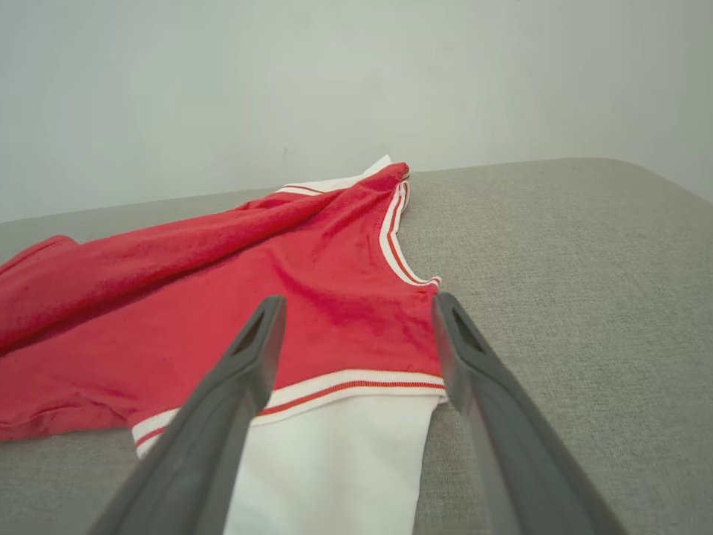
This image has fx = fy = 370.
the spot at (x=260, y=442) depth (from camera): 17.7 cm
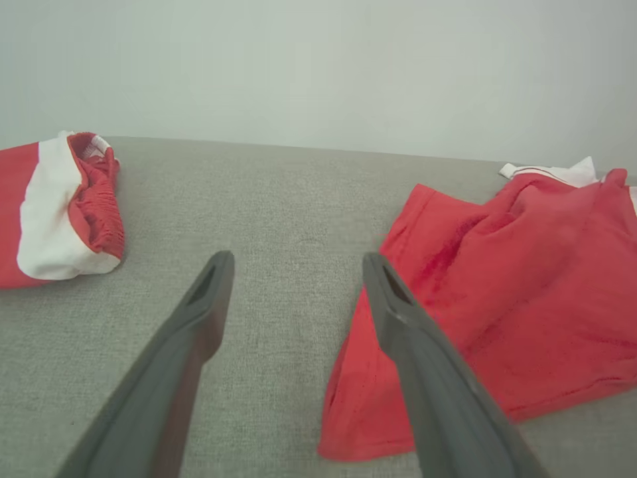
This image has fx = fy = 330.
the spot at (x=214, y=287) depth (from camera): 8.7 cm
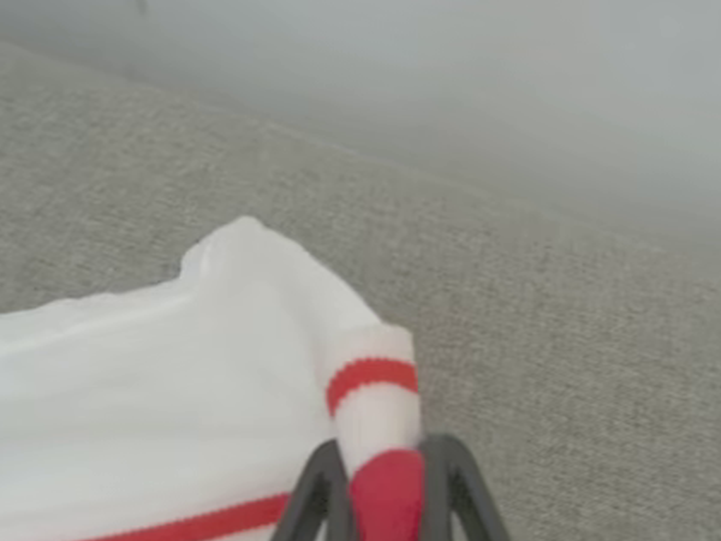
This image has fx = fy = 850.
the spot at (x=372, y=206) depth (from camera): 22.9 cm
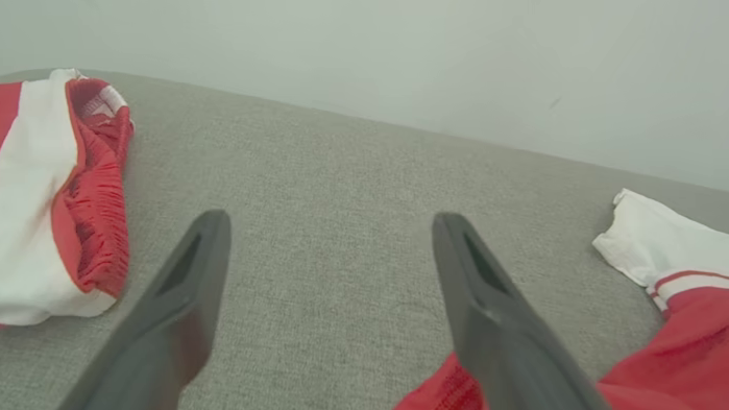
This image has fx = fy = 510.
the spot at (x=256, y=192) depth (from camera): 30.7 cm
